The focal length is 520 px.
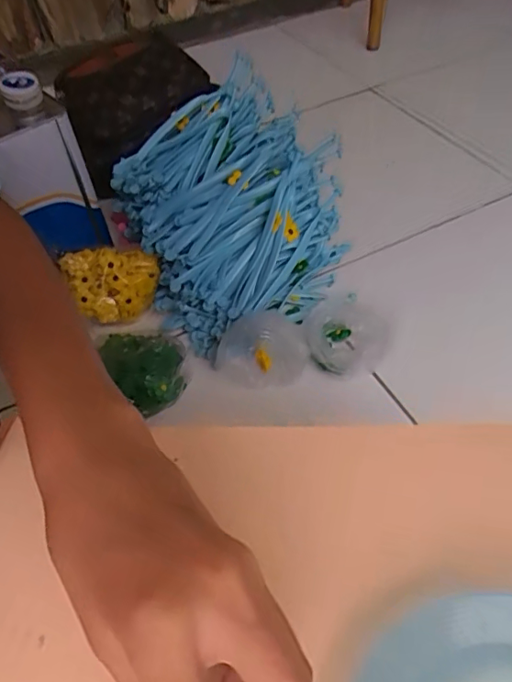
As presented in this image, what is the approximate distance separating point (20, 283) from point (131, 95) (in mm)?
587

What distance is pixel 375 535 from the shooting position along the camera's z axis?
0.947 feet

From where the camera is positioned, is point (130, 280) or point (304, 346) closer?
point (304, 346)

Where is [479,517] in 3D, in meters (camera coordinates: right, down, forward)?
(0.116, 0.092, 0.273)

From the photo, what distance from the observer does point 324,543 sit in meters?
0.296

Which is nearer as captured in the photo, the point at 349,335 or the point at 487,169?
the point at 349,335

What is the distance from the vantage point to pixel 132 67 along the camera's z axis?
74.6 centimetres

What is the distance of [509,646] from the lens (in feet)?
0.666

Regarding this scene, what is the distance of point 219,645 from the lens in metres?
0.161

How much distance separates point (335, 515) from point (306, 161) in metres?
0.420

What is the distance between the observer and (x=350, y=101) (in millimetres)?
1007

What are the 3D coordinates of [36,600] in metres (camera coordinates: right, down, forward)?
(-0.096, 0.114, 0.230)

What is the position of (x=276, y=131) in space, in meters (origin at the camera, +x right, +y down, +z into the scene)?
(0.025, -0.251, 0.627)

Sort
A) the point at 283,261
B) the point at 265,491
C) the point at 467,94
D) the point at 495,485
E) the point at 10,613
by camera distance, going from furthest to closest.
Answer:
1. the point at 467,94
2. the point at 283,261
3. the point at 265,491
4. the point at 495,485
5. the point at 10,613

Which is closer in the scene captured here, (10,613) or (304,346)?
(10,613)

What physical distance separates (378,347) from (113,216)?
0.403m

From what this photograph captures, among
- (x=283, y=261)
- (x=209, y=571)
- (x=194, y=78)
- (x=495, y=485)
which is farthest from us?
(x=194, y=78)

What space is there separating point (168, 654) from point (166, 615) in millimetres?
10

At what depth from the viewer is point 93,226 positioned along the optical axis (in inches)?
24.86

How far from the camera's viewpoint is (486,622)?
0.677 ft

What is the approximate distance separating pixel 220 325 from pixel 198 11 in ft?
2.777

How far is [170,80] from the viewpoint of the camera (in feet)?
2.427

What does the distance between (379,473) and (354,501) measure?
21 mm
